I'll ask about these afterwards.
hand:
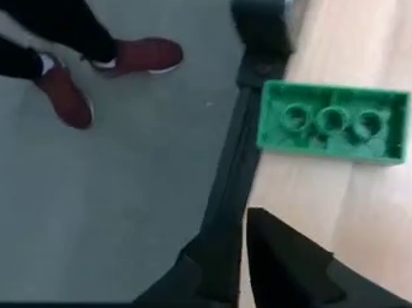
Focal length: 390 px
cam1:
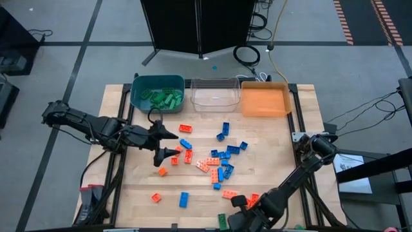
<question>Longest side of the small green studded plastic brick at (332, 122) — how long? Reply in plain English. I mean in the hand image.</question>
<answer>About 2.5in, I think.</answer>
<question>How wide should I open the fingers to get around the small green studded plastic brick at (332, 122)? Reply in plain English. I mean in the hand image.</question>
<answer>Best guess: 1.2in.</answer>
